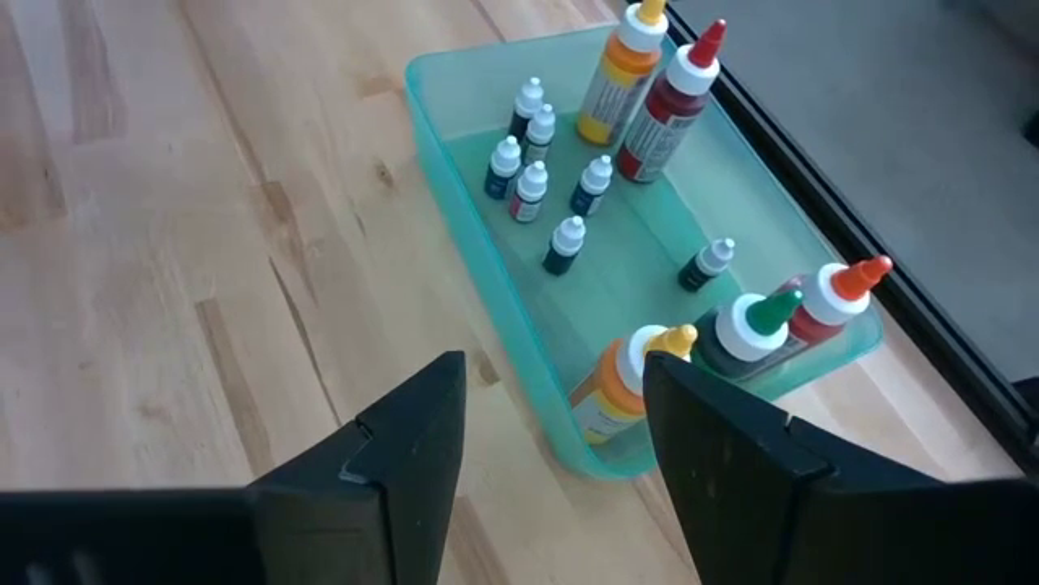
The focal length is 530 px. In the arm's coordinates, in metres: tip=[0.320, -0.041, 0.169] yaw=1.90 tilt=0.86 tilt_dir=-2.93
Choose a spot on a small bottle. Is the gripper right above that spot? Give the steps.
Small bottle: pixel (711, 259)
Spot straight below the gripper: (495, 497)
Gap right in the image ≈ 0.124 m
Gap up in the image ≈ 0.130 m
Image right, in the arm's axes = (cos(yaw), sin(yaw)) = (cos(1.90), sin(1.90)) = (-0.323, 0.946)
Image up, in the arm's axes = (-sin(yaw), cos(yaw)) = (-0.946, -0.323)
Move = gap right × image right + gap up × image up = 0.124 × (-0.323, 0.946) + 0.130 × (-0.946, -0.323) = (-0.163, 0.075) m
Target = tip + move = (0.320, -0.041) + (-0.163, 0.075) = (0.157, 0.034) m
Length of the move = √((-0.163)² + 0.075²) = 0.179 m
Lined up (within 0.02 m)? 0.179 ≥ 0.02, so no
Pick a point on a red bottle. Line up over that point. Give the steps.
Red bottle: pixel (676, 98)
Spot straight below the gripper: (495, 497)
Gap right in the image ≈ 0.097 m
Gap up in the image ≈ 0.213 m
Image right, in the arm's axes = (cos(yaw), sin(yaw)) = (cos(1.90), sin(1.90)) = (-0.323, 0.946)
Image up, in the arm's axes = (-sin(yaw), cos(yaw)) = (-0.946, -0.323)
Move = gap right × image right + gap up × image up = 0.097 × (-0.323, 0.946) + 0.213 × (-0.946, -0.323) = (-0.233, 0.023) m
Target = tip + move = (0.320, -0.041) + (-0.233, 0.023) = (0.087, -0.018) m
Length of the move = √((-0.233)² + 0.023²) = 0.234 m
Already lined up (within 0.02 m)? 0.234 ≥ 0.02, so no
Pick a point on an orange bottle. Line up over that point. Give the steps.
Orange bottle: pixel (629, 59)
Spot straight below the gripper: (495, 497)
Gap right in the image ≈ 0.070 m
Gap up in the image ≈ 0.240 m
Image right, in the arm's axes = (cos(yaw), sin(yaw)) = (cos(1.90), sin(1.90)) = (-0.323, 0.946)
Image up, in the arm's axes = (-sin(yaw), cos(yaw)) = (-0.946, -0.323)
Move = gap right × image right + gap up × image up = 0.070 × (-0.323, 0.946) + 0.240 × (-0.946, -0.323) = (-0.250, -0.011) m
Target = tip + move = (0.320, -0.041) + (-0.250, -0.011) = (0.070, -0.052) m
Length of the move = √((-0.250)² + (-0.011)²) = 0.250 m
Already lined up (within 0.02 m)? 0.250 ≥ 0.02, so no
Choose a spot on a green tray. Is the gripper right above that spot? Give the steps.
Green tray: pixel (719, 197)
Spot straight below the gripper: (495, 497)
Gap right in the image ≈ 0.157 m
Gap up in the image ≈ 0.203 m
Image right, in the arm's axes = (cos(yaw), sin(yaw)) = (cos(1.90), sin(1.90)) = (-0.323, 0.946)
Image up, in the arm's axes = (-sin(yaw), cos(yaw)) = (-0.946, -0.323)
Move = gap right × image right + gap up × image up = 0.157 × (-0.323, 0.946) + 0.203 × (-0.946, -0.323) = (-0.243, 0.083) m
Target = tip + move = (0.320, -0.041) + (-0.243, 0.083) = (0.077, 0.042) m
Length of the move = √((-0.243)² + 0.083²) = 0.257 m
Lined up (within 0.02 m)? 0.257 ≥ 0.02, so no
